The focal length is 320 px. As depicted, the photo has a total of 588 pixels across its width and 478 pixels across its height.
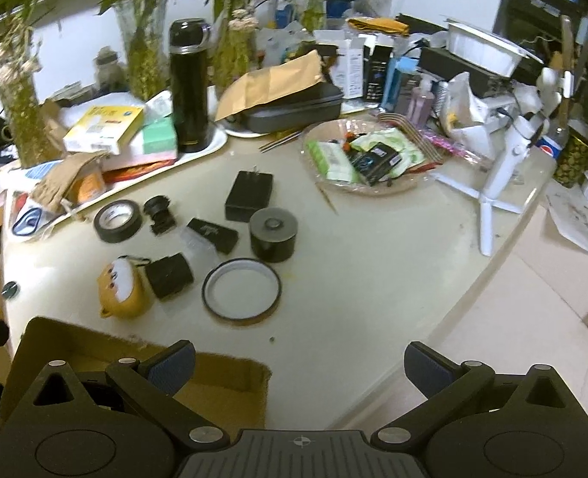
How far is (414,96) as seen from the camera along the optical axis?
0.653m

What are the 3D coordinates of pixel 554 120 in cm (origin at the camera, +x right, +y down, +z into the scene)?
(90.9, -44.5, 79.4)

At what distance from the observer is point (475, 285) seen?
404mm

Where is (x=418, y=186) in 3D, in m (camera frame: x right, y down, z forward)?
(0.222, -0.097, 0.539)

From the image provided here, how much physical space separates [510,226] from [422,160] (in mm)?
208

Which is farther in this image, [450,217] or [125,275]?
[450,217]

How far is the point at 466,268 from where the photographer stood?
0.415 meters

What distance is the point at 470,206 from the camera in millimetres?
518

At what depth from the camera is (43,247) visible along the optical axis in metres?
0.375

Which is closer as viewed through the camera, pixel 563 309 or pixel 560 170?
pixel 563 309

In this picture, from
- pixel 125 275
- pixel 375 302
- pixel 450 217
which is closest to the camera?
pixel 125 275

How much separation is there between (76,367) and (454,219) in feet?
1.878

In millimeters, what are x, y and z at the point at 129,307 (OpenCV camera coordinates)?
(-173, 68, 299)

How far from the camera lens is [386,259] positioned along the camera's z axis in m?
0.414

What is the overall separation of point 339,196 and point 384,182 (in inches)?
3.22

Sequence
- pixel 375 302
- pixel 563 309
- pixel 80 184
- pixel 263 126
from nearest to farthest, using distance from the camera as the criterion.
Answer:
pixel 375 302 < pixel 80 184 < pixel 263 126 < pixel 563 309

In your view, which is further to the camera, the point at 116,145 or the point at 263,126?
the point at 263,126

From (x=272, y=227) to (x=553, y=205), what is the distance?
1.123m

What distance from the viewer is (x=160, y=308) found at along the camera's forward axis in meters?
0.334

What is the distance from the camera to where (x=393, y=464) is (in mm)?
43

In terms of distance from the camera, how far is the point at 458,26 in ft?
1.994

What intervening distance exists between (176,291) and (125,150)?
27.9cm

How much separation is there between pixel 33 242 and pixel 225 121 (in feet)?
1.401
